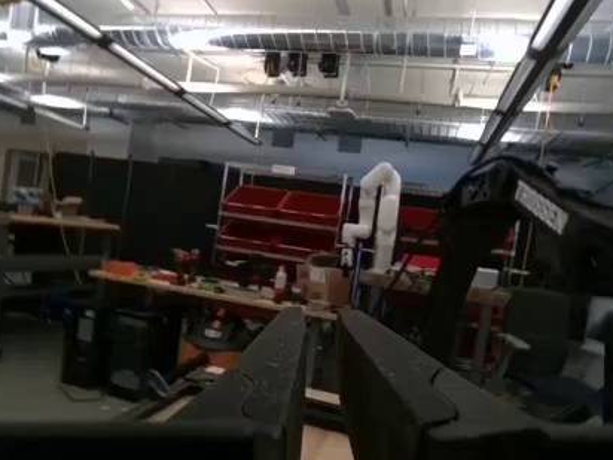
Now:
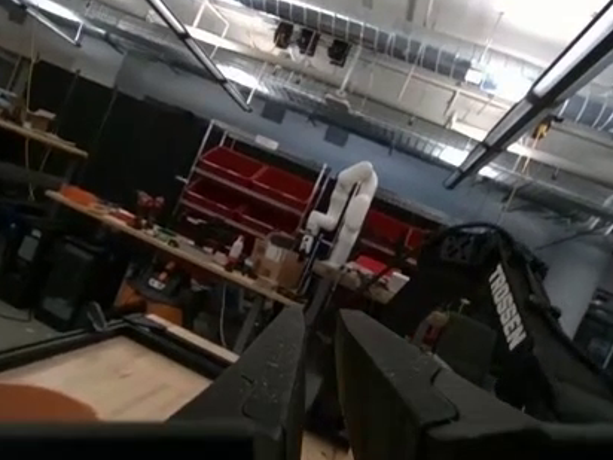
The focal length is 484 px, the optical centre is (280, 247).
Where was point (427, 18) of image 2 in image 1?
[406, 8]
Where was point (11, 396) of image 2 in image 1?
out of view
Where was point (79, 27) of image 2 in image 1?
[84, 112]
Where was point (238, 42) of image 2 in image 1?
[232, 83]
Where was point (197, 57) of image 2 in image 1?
[197, 108]
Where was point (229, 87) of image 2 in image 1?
[235, 126]
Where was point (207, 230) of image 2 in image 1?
[248, 268]
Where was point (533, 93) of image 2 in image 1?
[533, 47]
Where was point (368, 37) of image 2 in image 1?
[353, 43]
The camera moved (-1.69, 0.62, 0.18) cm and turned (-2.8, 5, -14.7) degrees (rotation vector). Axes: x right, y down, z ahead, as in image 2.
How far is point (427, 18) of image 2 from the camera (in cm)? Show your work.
Same point in image 1: (406, 8)
Lens distortion: small
Without the rotation = (406, 8) rotated by (2.8, -5, 14.7) degrees = (424, 19)
Shift in x = 424 - 427 = -3 px, too small to triangulate
Depth ≈ 330.0 cm
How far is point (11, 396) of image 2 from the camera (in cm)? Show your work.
Same point in image 1: out of view, so can't triangulate
Depth ≈ 29.8 cm
